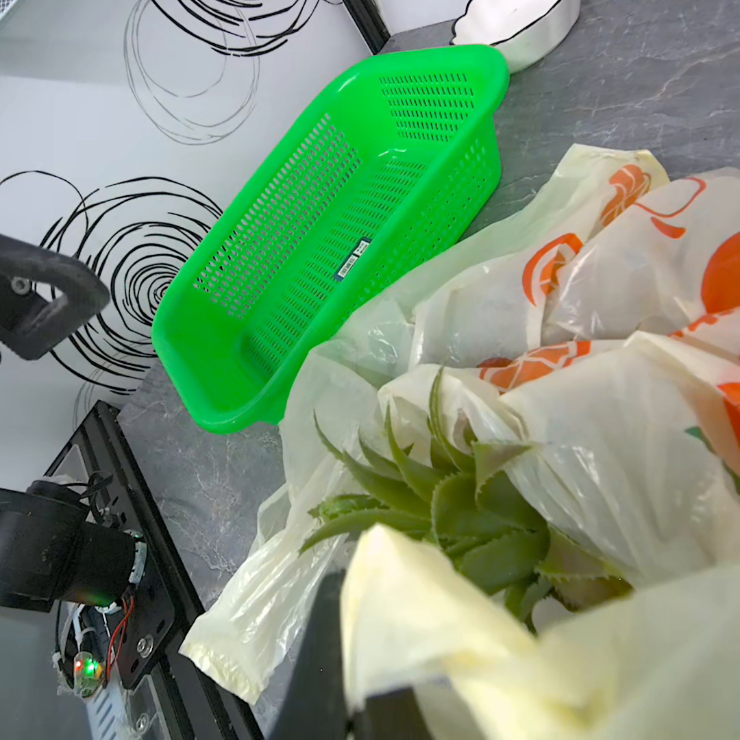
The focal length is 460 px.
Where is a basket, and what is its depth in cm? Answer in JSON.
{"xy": [377, 179], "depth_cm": 55.5}
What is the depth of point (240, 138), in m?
0.722
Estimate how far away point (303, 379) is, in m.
0.272
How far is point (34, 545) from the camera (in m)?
0.371
